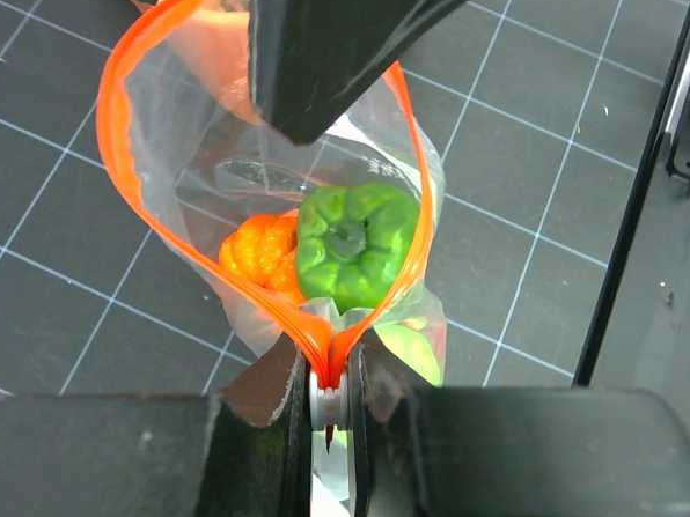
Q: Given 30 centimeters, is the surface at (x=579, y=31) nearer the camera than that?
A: No.
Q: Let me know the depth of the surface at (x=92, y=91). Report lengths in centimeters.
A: 43 centimeters.
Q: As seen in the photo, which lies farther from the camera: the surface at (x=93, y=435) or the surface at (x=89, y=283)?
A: The surface at (x=89, y=283).
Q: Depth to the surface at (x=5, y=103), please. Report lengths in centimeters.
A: 42 centimeters.
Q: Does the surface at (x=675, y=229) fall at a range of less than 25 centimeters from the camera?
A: No.
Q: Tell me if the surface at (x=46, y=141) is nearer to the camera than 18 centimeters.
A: No.
